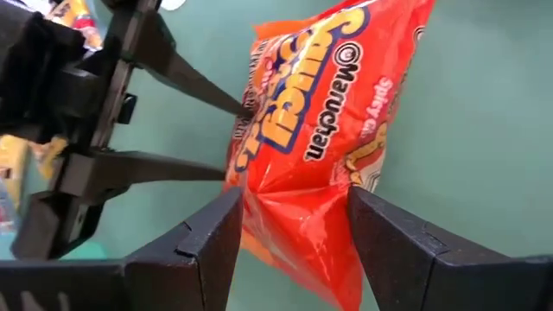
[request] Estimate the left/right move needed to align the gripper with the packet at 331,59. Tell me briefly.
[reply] 1.1 cm to the right.
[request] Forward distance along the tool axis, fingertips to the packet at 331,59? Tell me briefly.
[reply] Roughly 2.1 cm.
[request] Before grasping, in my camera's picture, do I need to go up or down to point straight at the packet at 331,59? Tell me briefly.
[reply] Up, toward the packet at 331,59.
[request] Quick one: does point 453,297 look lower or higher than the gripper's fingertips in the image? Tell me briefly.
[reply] Point 453,297 is lower in the image.
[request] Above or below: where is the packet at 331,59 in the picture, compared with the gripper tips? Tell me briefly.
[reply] In the picture, the packet at 331,59 is above the gripper tips.
